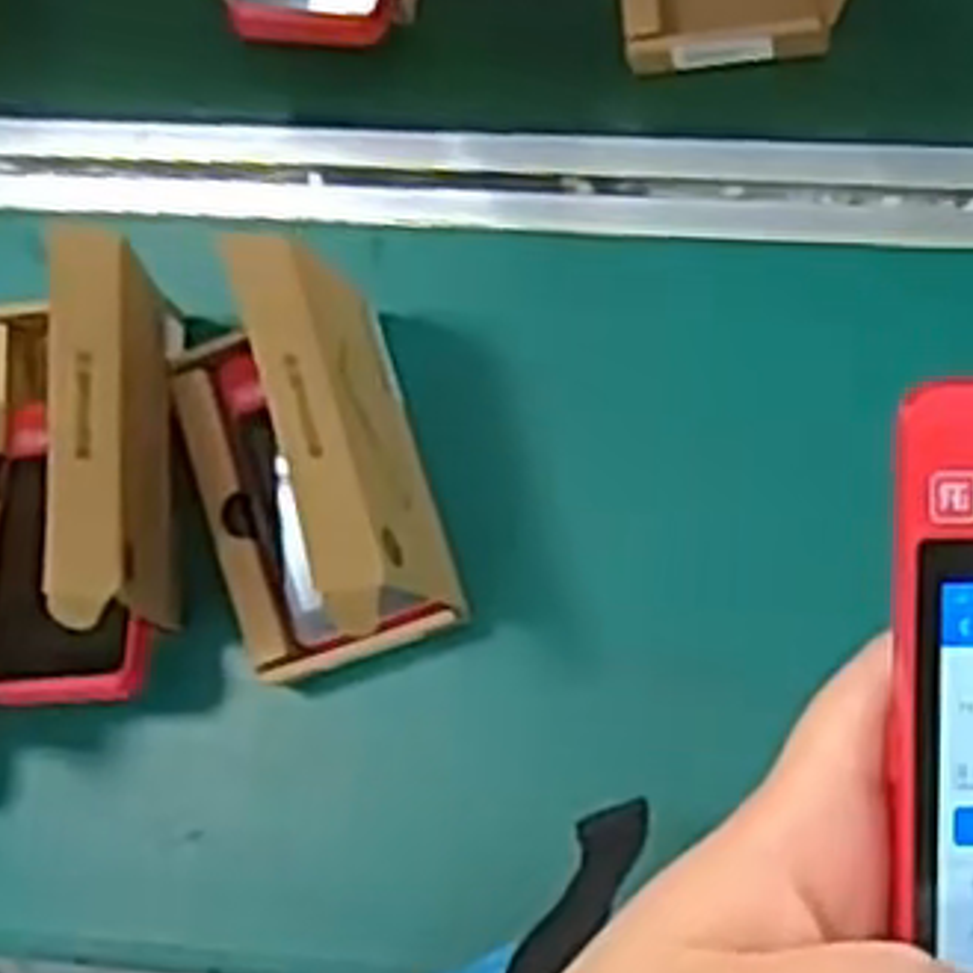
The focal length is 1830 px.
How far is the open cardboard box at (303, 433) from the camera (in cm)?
66.5
